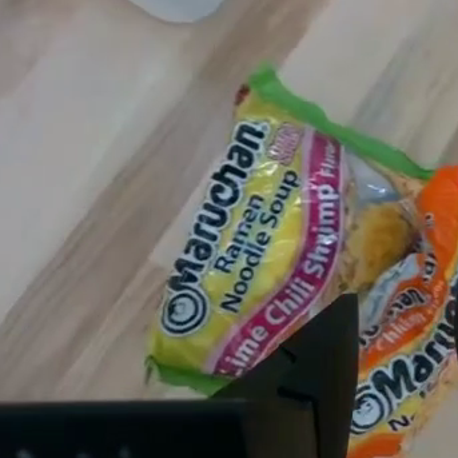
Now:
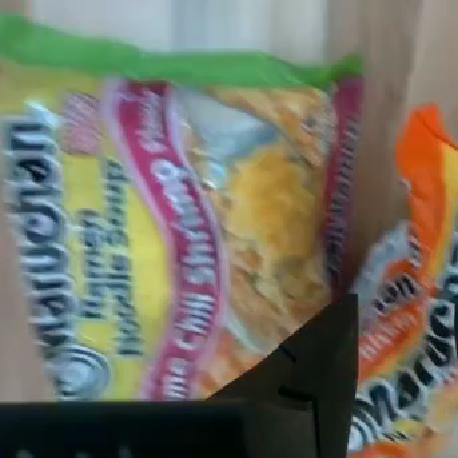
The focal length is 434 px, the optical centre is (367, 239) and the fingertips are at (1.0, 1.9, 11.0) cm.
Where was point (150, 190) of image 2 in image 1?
[310, 199]
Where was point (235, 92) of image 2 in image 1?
[377, 165]
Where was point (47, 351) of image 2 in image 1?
[177, 284]
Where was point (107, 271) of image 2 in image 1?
[250, 241]
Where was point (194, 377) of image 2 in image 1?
[264, 345]
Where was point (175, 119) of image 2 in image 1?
[344, 164]
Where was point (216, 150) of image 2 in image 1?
[361, 192]
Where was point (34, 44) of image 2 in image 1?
[271, 89]
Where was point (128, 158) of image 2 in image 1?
[306, 174]
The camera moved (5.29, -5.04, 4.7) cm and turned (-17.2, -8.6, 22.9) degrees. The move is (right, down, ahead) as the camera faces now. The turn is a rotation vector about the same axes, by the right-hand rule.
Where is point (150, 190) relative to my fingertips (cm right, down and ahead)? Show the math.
In image 1: (310, 199)
Lens distortion: small
With the camera's turn undone = (310, 199) rotated by (17.2, 8.6, -22.9) degrees = (334, 79)
Parallax in x = 334 − 150 = 184 px
Pixels from centre = 334 − 367 = -33 px
Depth = (focal length × move right − pixels from centre × move ahead) ÷ parallax = (434 × 5.29 − (-33) × 4.7) ÷ 184 = (2295.86 − (-155.1)) ÷ 184 = 2450.96 ÷ 184 = 13.3 cm
Right of the camera = (x − centre x) × depth ÷ focal length = (150 − 367) × 13.3 ÷ 434 = -6.7 cm
Down from the camera = (y − centre y) × depth ÷ focal length = (190 − 239) × 13.3 ÷ 434 = -1.5 cm
Offset = (right, down, depth) − fingertips = (-6.7, -1.5, 13.3) − (1.0, 1.9, 11.0) = (-7.7, -3.4, 2.3) cm
Is that point where the fingertips would close? no
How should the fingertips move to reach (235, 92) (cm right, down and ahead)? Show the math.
In image 1: (377, 165)
Lens distortion: small
With the camera's turn undone = (377, 165) rotated by (17.2, 8.6, -22.9) degrees = (385, 9)
Parallax in x = 385 − 235 = 150 px
Pixels from centre = 385 − 367 = 18 px
Depth = (focal length × move right − pixels from centre × move ahead) ÷ parallax = (434 × 5.29 − 18 × 4.7) ÷ 150 = (2295.86 − 84.6) ÷ 150 = 2211.26 ÷ 150 = 14.7 cm
Right of the camera = (x − centre x) × depth ÷ focal length = (235 − 367) × 14.7 ÷ 434 = -4.5 cm
Down from the camera = (y − centre y) × depth ÷ focal length = (92 − 239) × 14.7 ÷ 434 = -5.0 cm
Offset = (right, down, depth) − fingertips = (-4.5, -5.0, 14.7) − (1.0, 1.9, 11.0) = (-5.5, -6.9, 3.7) cm
Is that point where the fingertips would close? no
